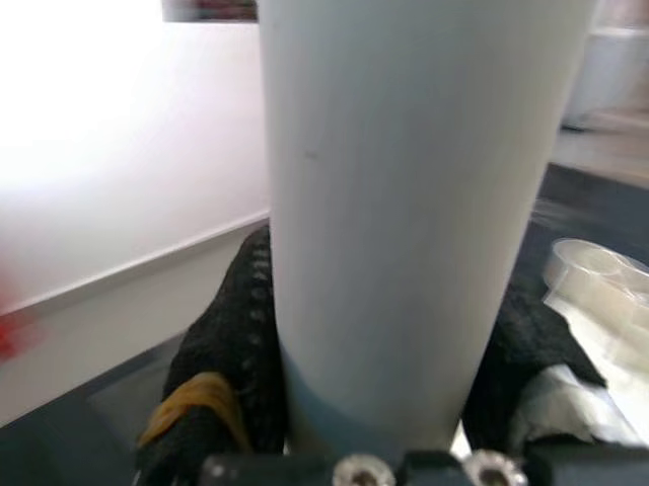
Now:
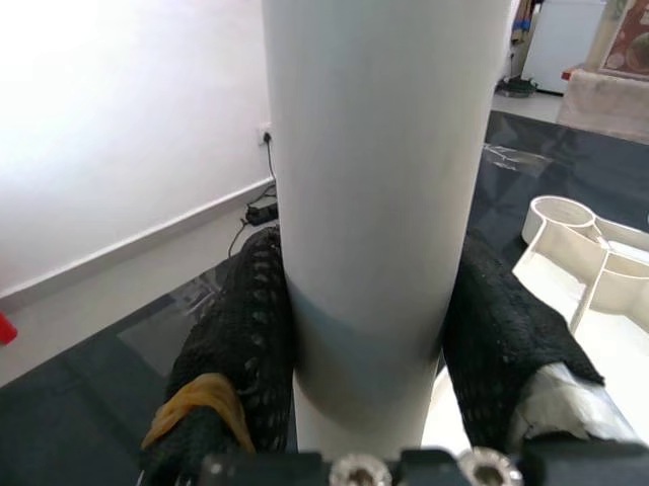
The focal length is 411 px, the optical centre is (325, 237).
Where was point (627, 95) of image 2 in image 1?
out of view
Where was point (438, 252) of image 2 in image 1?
moved
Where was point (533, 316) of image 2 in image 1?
on the gripper
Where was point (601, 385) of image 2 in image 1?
on the gripper
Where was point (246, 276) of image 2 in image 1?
on the gripper
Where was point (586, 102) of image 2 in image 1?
out of view
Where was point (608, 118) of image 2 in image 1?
out of view
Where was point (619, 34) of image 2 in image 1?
out of view
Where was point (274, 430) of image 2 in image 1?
on the gripper
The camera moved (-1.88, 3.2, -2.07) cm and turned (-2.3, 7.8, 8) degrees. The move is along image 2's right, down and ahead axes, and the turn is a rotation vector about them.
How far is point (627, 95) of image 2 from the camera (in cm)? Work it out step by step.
Same point in image 1: out of view, so can't triangulate
Depth by eye ≈ 91.7 cm
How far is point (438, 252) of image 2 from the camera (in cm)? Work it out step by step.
Same point in image 1: it moved, so can't triangulate
Depth by eye ≈ 6.4 cm
